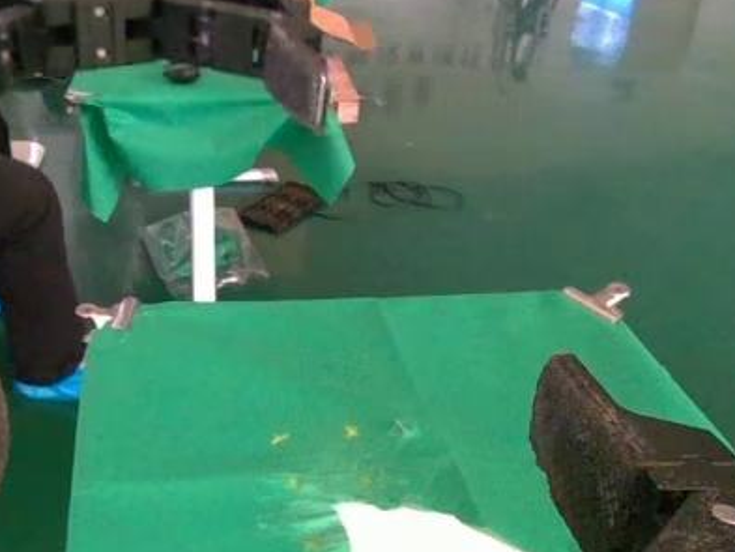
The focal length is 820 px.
nearer the camera? the spot at pixel (350, 433) or the spot at pixel (595, 264)
A) the spot at pixel (595, 264)
B) the spot at pixel (350, 433)
B
From the spot at pixel (388, 139), how far is the spot at pixel (706, 34)?
A) 3.87 m
B) 1.95 m
B
3 m — is the spot at pixel (657, 324) closer than that to the camera?
A) No
B) Yes
B
Is the spot at pixel (388, 139) nearer the camera than the spot at pixel (556, 32) is?
A) Yes
B) No
A
